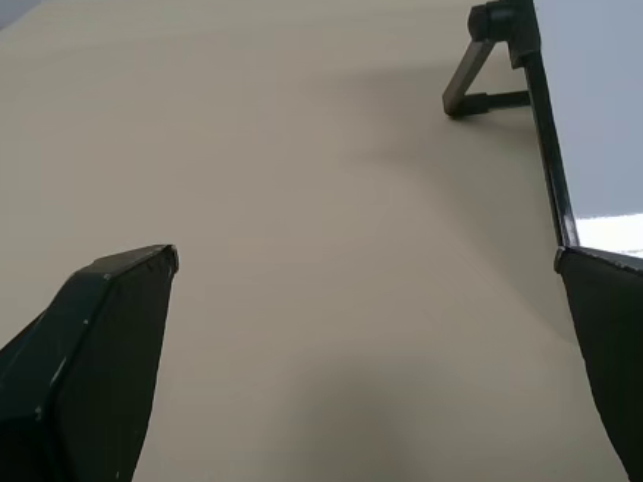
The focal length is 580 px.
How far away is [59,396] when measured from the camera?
61 mm

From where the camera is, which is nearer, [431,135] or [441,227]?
[441,227]

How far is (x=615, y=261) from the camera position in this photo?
3.41 inches

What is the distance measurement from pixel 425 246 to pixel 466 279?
23 millimetres

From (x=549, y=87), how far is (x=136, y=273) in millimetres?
158

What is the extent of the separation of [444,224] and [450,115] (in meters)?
0.105

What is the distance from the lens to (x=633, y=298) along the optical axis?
8.1 cm

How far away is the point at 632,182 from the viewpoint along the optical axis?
180mm

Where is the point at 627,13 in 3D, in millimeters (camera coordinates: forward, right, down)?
(190, 103, -77)

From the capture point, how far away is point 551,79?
19.0 cm

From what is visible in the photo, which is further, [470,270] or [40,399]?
[470,270]

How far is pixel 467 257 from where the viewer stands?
224 mm

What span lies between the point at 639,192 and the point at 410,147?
0.133m

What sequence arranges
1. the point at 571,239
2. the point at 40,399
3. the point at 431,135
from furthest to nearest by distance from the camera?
1. the point at 431,135
2. the point at 571,239
3. the point at 40,399

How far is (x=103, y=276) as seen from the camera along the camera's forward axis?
7.6cm

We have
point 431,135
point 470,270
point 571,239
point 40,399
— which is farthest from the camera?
point 431,135

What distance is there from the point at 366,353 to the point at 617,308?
0.108 m

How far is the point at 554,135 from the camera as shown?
18.7cm

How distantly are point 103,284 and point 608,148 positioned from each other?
6.53 inches

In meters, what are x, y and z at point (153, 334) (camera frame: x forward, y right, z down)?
(0.090, -0.026, 0.014)

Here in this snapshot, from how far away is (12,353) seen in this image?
0.213ft

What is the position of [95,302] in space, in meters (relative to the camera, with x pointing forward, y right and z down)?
(0.071, -0.028, 0.008)

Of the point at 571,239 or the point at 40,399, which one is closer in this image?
the point at 40,399
